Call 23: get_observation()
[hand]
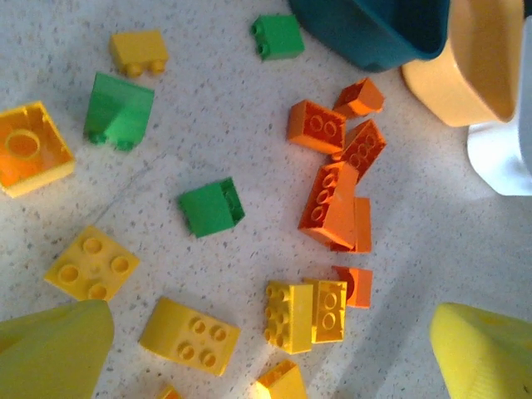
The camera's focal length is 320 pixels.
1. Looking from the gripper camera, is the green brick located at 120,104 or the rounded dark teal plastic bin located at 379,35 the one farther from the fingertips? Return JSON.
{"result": "rounded dark teal plastic bin"}
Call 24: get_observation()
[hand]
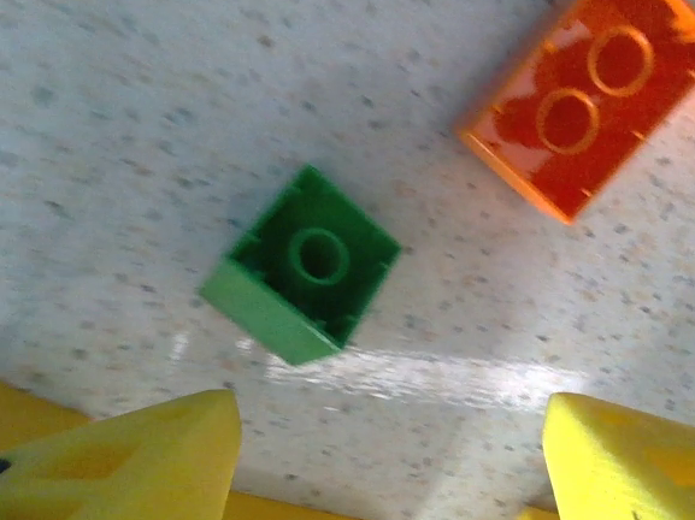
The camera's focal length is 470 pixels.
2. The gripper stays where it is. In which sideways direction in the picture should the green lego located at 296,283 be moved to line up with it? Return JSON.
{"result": "right"}
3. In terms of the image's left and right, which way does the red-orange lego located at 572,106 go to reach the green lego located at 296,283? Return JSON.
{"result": "left"}
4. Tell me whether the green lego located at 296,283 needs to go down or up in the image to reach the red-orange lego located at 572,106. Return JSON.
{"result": "up"}
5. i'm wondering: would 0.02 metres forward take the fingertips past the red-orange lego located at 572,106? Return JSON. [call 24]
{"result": false}
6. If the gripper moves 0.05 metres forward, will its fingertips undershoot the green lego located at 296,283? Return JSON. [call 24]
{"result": false}
